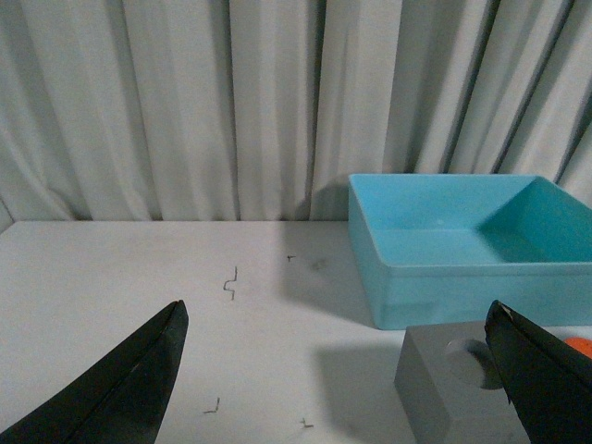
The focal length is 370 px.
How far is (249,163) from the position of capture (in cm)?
56.9

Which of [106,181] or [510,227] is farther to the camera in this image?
[510,227]

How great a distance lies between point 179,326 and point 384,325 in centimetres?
36.5

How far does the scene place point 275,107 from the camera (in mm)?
519

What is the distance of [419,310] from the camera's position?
41.1 cm

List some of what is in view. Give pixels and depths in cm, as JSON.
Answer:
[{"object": "round-hole cube", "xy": [443, 378], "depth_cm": 28.3}]

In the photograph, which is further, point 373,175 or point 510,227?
point 510,227

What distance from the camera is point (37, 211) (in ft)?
1.997

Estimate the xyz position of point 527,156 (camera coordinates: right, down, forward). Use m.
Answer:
(0.372, -0.113, 0.587)

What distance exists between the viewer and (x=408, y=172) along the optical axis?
61.0cm

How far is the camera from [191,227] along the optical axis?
2.035ft

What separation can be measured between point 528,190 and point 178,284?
55.7 cm

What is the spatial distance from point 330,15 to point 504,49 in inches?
9.53

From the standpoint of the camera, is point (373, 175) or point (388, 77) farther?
point (373, 175)

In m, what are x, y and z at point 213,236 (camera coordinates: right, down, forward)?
(-0.133, 0.015, 0.597)

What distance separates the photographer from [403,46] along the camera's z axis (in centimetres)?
50.1

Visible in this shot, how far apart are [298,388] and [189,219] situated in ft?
1.187

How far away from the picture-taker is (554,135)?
573 mm
